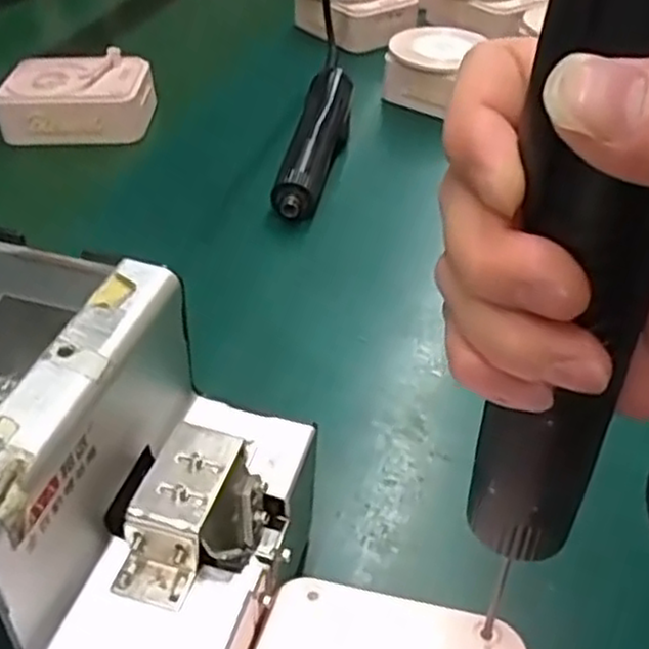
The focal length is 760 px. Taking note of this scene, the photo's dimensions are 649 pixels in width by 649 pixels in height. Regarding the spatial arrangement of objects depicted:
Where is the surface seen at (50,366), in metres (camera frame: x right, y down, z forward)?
(-0.086, 0.013, 0.240)

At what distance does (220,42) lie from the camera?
1135 millimetres

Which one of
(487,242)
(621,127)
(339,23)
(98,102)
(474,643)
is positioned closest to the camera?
(621,127)

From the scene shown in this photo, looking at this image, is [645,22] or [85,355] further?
[85,355]

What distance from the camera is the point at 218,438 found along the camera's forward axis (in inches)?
10.95

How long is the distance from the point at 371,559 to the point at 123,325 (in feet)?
0.608

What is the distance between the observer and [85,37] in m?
1.115

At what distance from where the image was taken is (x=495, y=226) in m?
0.175

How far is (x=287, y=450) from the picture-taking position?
30.2cm

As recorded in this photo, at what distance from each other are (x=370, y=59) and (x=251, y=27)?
353 mm

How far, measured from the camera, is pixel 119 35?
1135 millimetres

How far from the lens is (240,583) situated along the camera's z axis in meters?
0.261

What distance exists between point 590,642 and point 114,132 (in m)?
0.559

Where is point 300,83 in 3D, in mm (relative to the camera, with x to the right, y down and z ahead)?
(-37, -378, 1185)

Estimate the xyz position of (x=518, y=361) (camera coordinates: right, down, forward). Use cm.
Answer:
(4.7, 0.9, 18.3)

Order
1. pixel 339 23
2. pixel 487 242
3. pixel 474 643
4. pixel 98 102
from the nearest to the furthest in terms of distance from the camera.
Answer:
pixel 487 242 < pixel 474 643 < pixel 98 102 < pixel 339 23

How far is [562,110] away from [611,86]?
1.0 cm

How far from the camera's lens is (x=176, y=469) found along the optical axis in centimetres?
26.5

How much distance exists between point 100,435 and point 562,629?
23.6cm

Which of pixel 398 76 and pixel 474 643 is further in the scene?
pixel 398 76

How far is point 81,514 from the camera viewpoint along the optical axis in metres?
0.273

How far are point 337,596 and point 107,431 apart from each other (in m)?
0.109

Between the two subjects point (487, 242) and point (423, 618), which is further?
point (423, 618)
